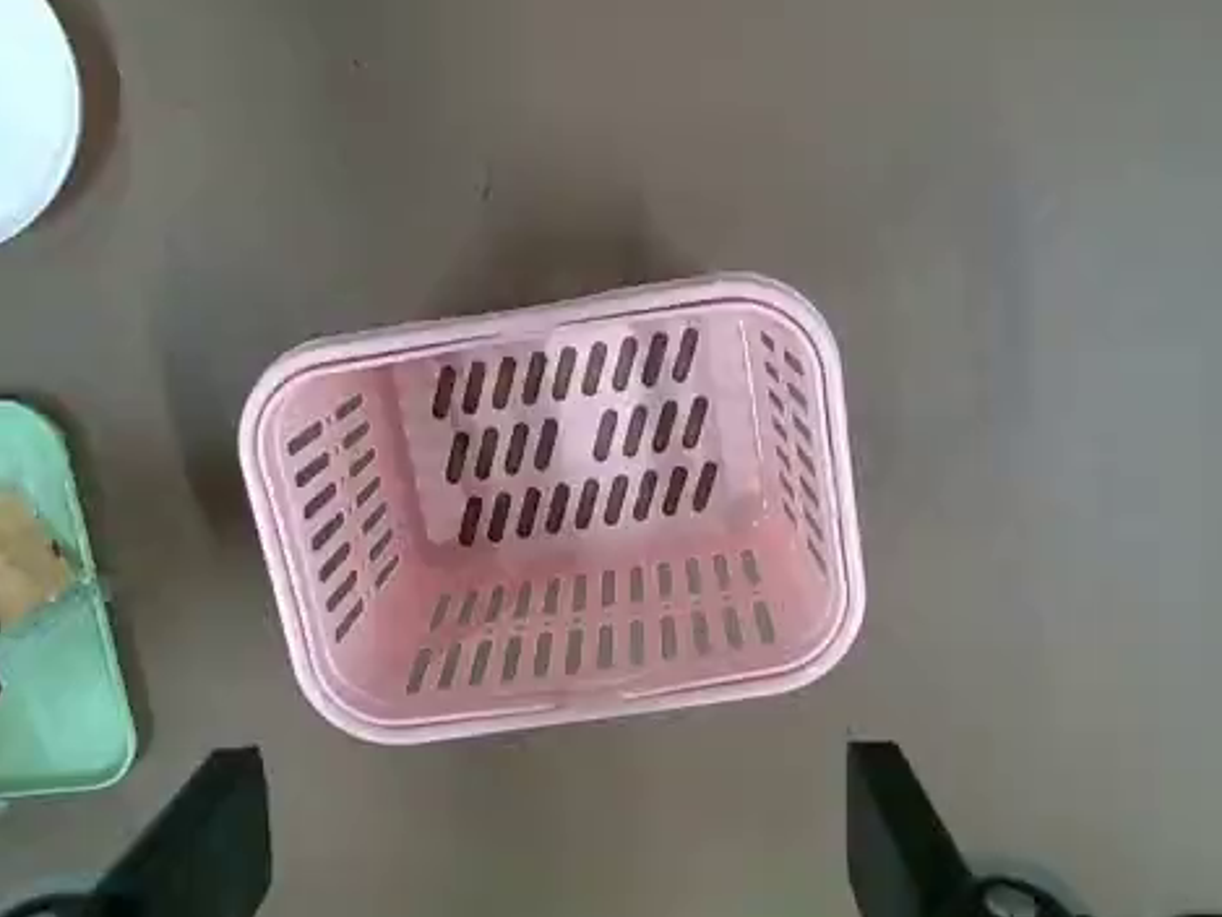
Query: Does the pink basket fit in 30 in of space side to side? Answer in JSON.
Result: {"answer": true}
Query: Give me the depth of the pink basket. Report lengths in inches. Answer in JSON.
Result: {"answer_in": 24.6}
